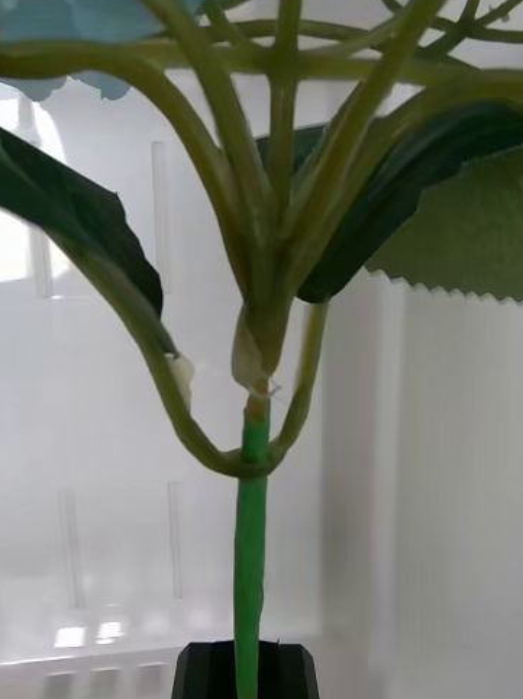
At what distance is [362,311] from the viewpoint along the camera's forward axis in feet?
1.064

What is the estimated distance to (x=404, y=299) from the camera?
327mm

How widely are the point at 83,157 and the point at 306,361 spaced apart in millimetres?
154

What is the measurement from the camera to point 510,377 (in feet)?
1.139

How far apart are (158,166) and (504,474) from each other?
278 mm

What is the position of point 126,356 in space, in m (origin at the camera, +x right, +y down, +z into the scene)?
(-0.071, 0.004, 0.299)

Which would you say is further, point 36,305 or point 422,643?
point 422,643

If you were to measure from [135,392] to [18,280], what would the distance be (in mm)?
82

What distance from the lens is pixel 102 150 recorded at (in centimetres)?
28.2

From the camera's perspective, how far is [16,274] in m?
0.282

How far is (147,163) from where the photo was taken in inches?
11.29

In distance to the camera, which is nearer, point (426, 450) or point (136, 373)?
point (136, 373)

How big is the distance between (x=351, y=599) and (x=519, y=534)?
119 millimetres

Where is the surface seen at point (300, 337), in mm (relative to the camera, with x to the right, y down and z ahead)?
(21, -7, 314)

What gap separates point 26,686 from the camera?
0.304 m

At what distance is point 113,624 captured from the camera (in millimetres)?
324

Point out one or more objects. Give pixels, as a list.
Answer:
- blue flower (249, 551)

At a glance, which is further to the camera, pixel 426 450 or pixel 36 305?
pixel 426 450
